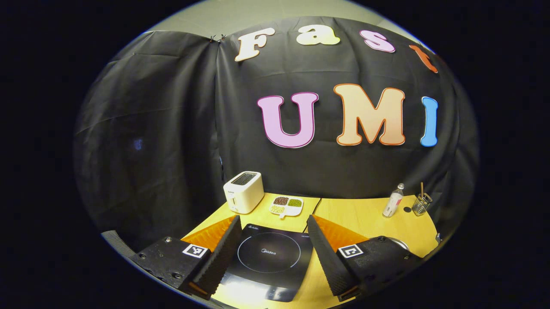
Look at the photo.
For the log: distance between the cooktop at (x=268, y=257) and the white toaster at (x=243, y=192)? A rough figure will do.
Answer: 0.31 m.
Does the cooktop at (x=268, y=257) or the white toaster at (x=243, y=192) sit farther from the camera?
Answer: The white toaster.
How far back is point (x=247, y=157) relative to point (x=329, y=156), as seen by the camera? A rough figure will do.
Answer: 0.16 m.
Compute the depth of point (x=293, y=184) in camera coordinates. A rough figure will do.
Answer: 0.69 m.
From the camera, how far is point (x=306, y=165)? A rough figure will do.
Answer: 0.64 m.
